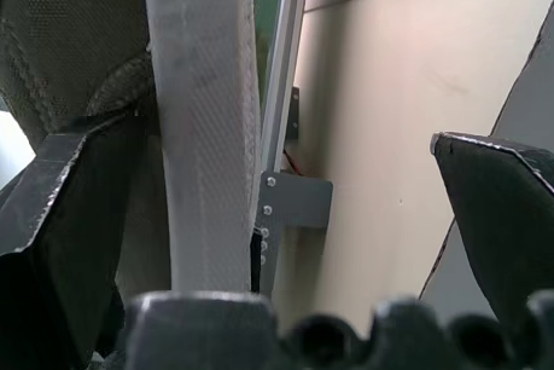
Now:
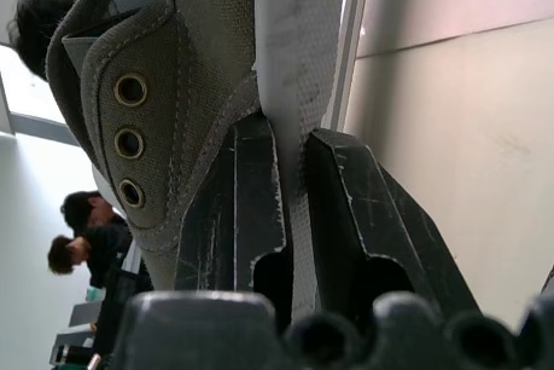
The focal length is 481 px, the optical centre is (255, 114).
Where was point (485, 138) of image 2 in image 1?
[428, 82]
